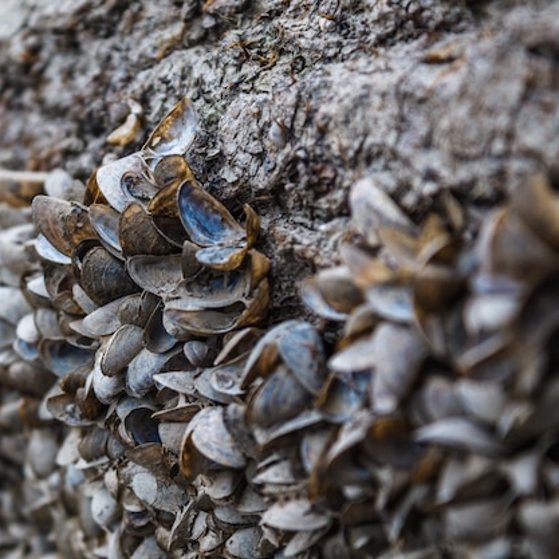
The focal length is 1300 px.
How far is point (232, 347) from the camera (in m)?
0.41
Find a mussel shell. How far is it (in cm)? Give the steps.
Location: (209, 443)
Edges: (196, 414), (221, 465)
Size in the image = √((221 − 196)² + (465 − 414)²) = 57 px
Physical size ≈ 1.8 cm
Depth = focal length × physical size ÷ size in the image = 1300 × 1.8 ÷ 57 = 41.1 cm
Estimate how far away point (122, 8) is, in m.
0.51
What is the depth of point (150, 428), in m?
0.45
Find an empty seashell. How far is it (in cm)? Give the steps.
Location: (459, 436)
Edges: (416, 430), (502, 447)
Size in the image = √((502 − 416)² + (447 − 430)²) = 88 px
Physical size ≈ 2.3 cm
Depth = focal length × physical size ÷ size in the image = 1300 × 2.3 ÷ 88 = 34.0 cm
